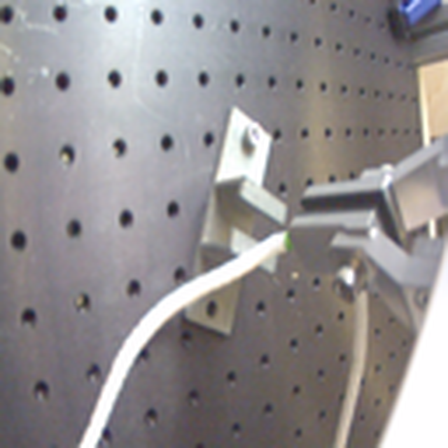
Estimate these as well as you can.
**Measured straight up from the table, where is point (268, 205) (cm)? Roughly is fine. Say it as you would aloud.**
Three centimetres.

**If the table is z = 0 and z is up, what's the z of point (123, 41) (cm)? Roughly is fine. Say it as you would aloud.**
Zero centimetres.

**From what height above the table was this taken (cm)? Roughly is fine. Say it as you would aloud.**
Sixteen centimetres.

